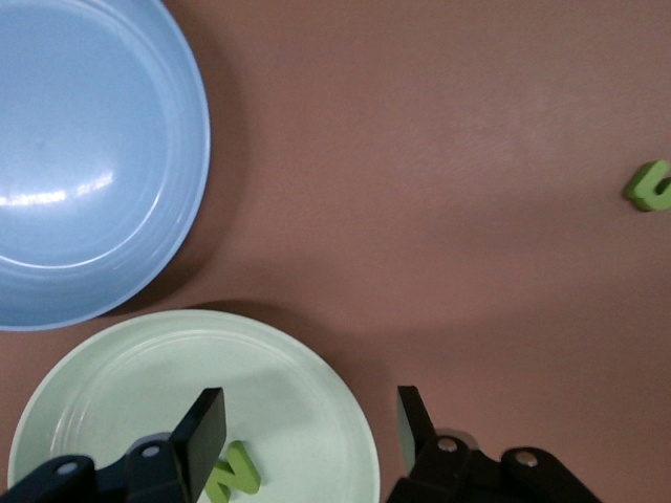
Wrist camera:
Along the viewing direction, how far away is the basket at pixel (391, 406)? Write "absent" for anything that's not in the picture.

absent

